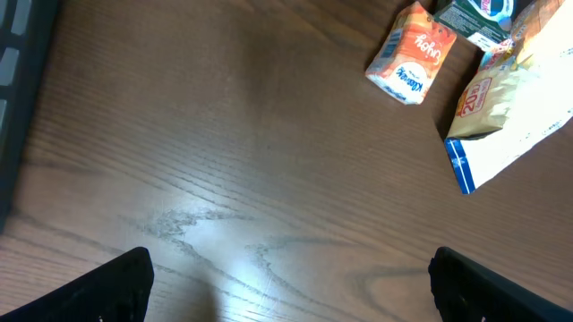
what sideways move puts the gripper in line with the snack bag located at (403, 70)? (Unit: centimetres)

That's 9.9 centimetres right.

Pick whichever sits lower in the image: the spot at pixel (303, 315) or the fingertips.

The spot at pixel (303, 315) is lower in the image.

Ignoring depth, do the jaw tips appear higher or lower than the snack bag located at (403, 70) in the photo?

The jaw tips are lower in the photo.

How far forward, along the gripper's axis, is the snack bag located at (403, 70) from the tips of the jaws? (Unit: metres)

Approx. 0.186 metres.

